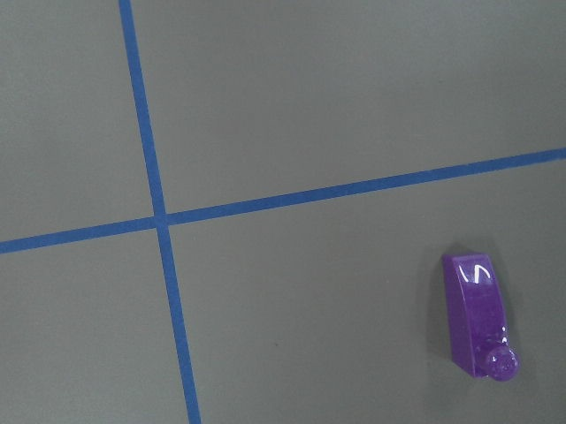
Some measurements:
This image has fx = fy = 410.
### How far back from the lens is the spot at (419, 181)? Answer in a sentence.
The picture puts the spot at (419, 181) at a depth of 356 millimetres.

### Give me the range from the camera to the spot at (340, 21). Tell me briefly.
The spot at (340, 21) is at a depth of 354 millimetres.

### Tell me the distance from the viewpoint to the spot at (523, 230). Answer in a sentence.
The camera is separated from the spot at (523, 230) by 359 millimetres.

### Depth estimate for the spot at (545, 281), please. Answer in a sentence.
Along the camera's viewing axis, the spot at (545, 281) is 359 millimetres out.

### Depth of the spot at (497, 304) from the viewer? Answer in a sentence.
The camera sees the spot at (497, 304) at a depth of 324 millimetres.

